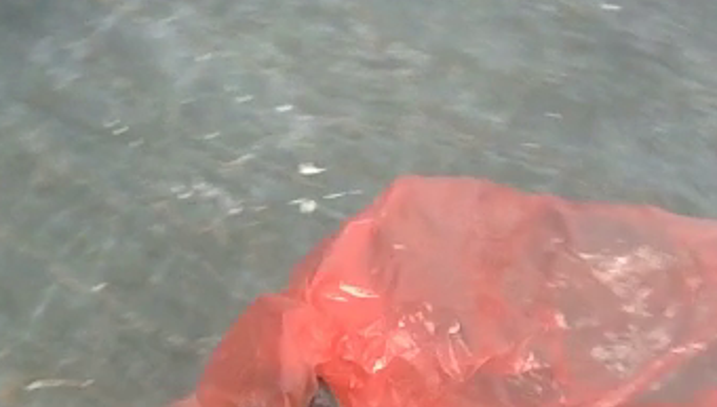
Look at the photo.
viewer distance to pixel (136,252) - 51.3 centimeters
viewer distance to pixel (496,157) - 55.8 centimeters
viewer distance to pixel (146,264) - 51.0 centimeters
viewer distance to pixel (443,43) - 59.7 centimeters
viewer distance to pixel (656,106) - 58.4 centimeters
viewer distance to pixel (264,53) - 58.4 centimeters
